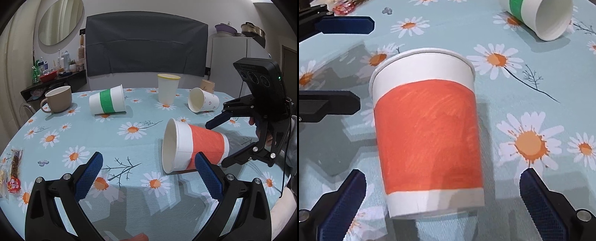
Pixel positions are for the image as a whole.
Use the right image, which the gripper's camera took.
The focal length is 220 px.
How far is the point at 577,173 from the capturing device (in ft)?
0.475

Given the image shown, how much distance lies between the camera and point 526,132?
0.169m

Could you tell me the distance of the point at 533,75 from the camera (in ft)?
0.677

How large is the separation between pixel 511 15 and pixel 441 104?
245 millimetres

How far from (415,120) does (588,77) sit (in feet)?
0.683

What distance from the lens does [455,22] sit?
270 mm

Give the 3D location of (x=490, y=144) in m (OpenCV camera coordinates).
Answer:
(0.033, 0.018, 0.165)

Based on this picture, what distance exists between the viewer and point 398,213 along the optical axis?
0.094 meters

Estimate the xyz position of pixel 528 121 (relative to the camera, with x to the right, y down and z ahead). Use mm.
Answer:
(69, 1, 175)

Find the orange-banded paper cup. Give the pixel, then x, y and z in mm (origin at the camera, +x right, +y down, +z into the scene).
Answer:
[428, 133], at (-9, 6, 104)

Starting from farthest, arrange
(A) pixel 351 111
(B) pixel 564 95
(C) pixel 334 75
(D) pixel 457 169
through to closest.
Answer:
(C) pixel 334 75, (B) pixel 564 95, (A) pixel 351 111, (D) pixel 457 169

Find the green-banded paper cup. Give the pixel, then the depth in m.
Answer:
(537, 7), 0.202 m

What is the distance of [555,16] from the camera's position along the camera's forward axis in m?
0.236

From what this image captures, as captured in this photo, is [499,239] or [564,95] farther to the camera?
[564,95]

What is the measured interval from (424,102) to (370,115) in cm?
9.5

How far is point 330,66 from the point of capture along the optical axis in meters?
0.233

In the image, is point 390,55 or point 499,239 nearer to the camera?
point 499,239

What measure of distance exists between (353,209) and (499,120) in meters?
0.131

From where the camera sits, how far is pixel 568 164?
5.91 inches
